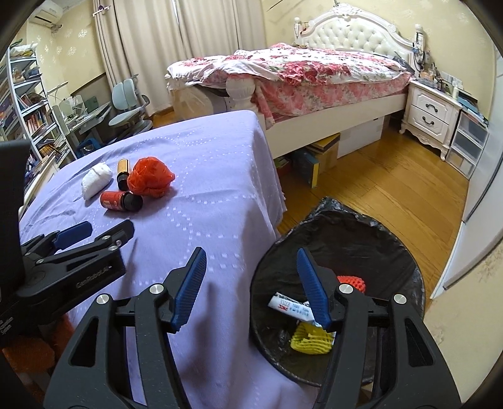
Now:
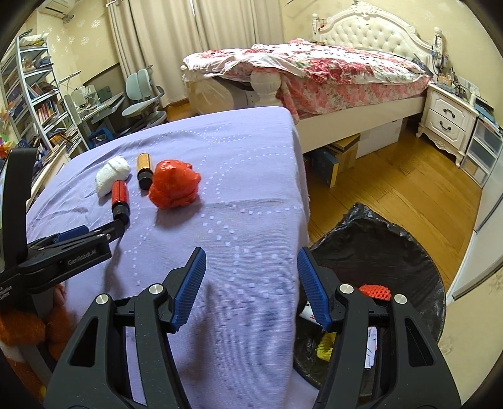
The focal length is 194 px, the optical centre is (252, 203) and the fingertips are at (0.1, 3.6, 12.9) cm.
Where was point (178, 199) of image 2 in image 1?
[150, 194]
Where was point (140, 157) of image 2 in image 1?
[120, 162]
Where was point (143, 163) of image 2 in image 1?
[122, 167]
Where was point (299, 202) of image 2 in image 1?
[250, 192]
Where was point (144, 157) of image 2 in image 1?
[123, 162]
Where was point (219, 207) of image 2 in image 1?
[181, 200]
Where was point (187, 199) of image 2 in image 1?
[155, 195]
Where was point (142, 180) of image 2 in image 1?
[120, 182]
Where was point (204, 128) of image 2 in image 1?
[177, 134]
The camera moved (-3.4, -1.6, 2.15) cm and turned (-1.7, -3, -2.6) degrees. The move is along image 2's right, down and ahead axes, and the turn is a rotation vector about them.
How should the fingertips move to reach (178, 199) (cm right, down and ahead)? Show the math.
Same point in image 1: (150, 194)
Lens distortion: too large to triangulate
Estimated depth ~ 17.1 cm
Right of the camera ~ -6.8 cm
Down from the camera ~ -0.3 cm
From the fingertips = (right, down, depth) - fingertips = (-6.8, -0.3, 17.1) - (0.1, 3.6, 12.9) = (-6.9, -3.9, 4.2) cm
If I closed now, would that point be between the fingertips? no
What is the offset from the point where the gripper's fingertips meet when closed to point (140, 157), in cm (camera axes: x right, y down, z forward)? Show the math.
Same point in image 1: (120, 162)
Lens distortion: too large to triangulate
Estimated depth ~ 24.4 cm
Right of the camera ~ -16.3 cm
Down from the camera ~ -6.7 cm
From the fingertips = (right, down, depth) - fingertips = (-16.3, -6.7, 24.4) - (0.1, 3.6, 12.9) = (-16.4, -10.3, 11.5) cm
If I closed now, would that point be between the fingertips? no
